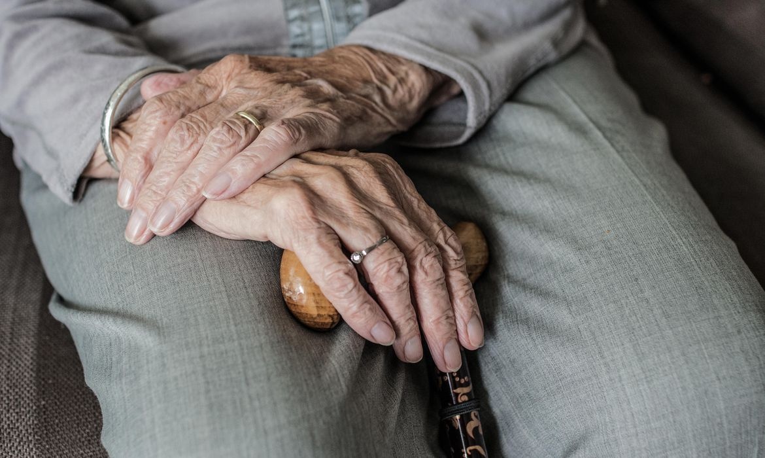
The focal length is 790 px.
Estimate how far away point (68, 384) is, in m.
0.483
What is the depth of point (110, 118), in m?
0.468
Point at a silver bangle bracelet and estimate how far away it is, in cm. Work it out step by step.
Location: (118, 98)
Edge pixels: (101, 144), (152, 65)
Span in the image = √((152 - 101)² + (144 - 65)²) = 94 px
Actual span ≈ 5.7 cm
Distance = focal length × actual span / span in the image = 790 × 5.7 / 94 = 47.9 cm
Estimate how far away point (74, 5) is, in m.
0.524
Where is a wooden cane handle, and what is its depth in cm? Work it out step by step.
Location: (324, 310)
Edge pixels: (284, 301), (486, 246)
Span in the image = √((486 - 284)² + (301 - 246)²) = 209 px
Actual span ≈ 11.0 cm
Distance = focal length × actual span / span in the image = 790 × 11.0 / 209 = 41.6 cm
